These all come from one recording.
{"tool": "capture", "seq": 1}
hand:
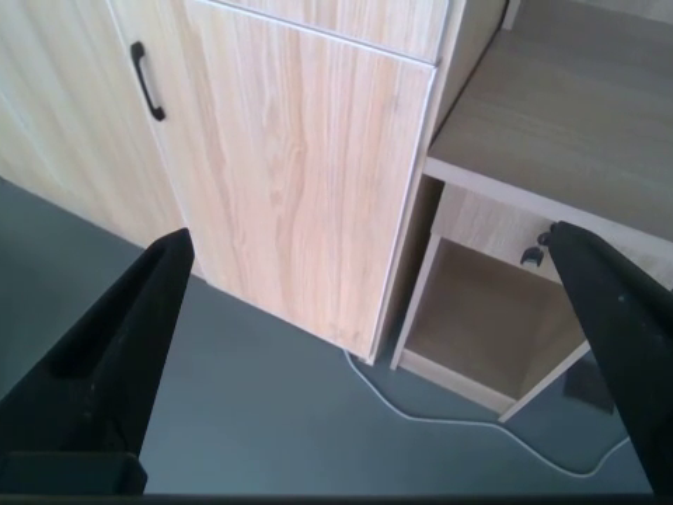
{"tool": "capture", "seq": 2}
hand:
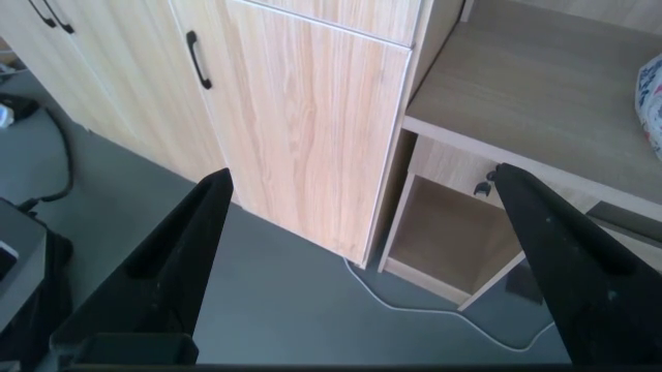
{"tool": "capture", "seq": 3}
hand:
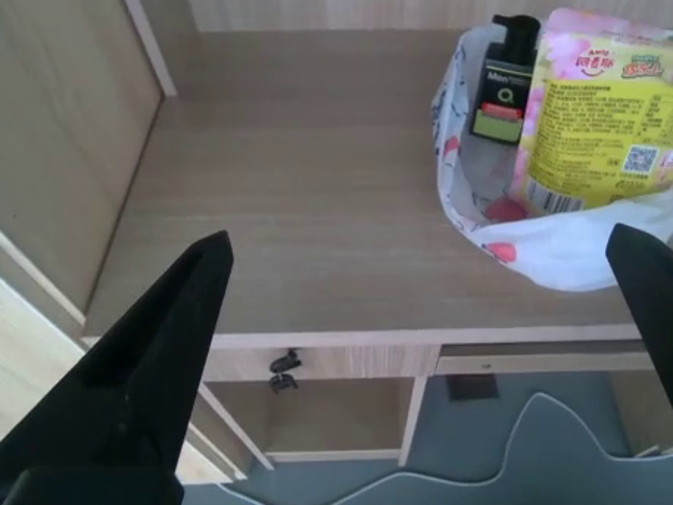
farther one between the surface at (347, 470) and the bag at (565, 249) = the surface at (347, 470)
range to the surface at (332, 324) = 41.3 cm
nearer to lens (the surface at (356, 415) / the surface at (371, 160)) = the surface at (371, 160)
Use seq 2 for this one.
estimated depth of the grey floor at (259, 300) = 104.9 cm
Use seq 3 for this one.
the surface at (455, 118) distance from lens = 46.7 cm
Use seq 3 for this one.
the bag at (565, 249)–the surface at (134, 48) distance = 47.3 cm
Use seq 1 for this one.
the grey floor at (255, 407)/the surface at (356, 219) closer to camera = the surface at (356, 219)
